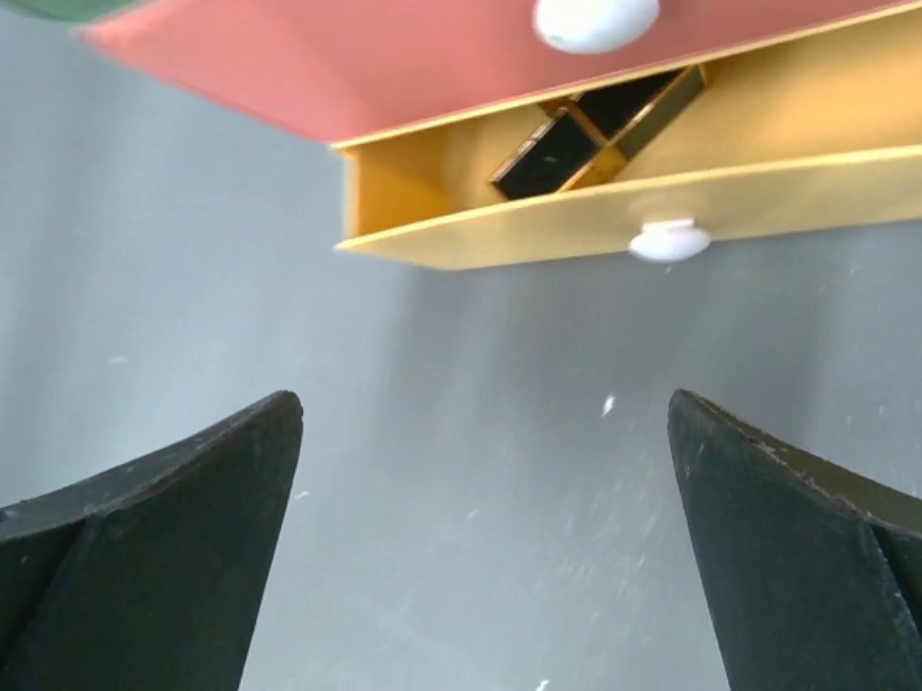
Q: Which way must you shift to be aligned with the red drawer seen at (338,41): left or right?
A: left
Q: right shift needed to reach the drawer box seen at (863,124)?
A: yes
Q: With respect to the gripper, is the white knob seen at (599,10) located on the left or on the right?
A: right
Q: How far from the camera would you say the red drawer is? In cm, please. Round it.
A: 13 centimetres
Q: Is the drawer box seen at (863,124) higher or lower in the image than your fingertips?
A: higher
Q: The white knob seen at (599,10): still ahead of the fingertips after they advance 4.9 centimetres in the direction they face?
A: no
